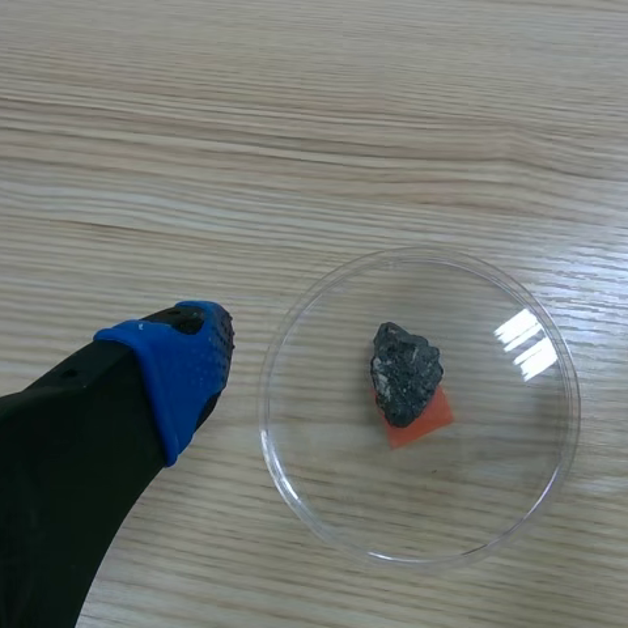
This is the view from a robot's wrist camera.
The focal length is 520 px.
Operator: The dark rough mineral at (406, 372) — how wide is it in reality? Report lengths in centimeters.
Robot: 2.1 centimeters
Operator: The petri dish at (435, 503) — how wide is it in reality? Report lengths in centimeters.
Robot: 10.0 centimeters
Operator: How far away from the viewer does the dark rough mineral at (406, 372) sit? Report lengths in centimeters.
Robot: 15.1 centimeters
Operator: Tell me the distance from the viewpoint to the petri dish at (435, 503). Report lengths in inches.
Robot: 6.0 inches
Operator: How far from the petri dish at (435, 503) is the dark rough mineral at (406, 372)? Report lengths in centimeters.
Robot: 4.0 centimeters
